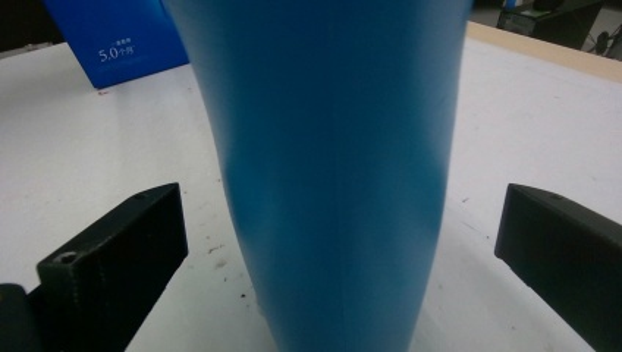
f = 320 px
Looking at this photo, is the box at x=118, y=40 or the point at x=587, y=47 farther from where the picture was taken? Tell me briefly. The point at x=587, y=47, by depth.
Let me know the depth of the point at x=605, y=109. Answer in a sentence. The camera is 225 millimetres from the point at x=605, y=109.
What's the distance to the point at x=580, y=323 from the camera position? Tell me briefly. Maybe 71 millimetres.
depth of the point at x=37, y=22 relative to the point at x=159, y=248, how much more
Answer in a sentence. I'd say 1355 millimetres.
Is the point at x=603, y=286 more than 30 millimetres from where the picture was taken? yes
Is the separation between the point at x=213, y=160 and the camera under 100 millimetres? no
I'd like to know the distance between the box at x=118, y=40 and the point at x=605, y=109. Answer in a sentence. My estimate is 415 millimetres.
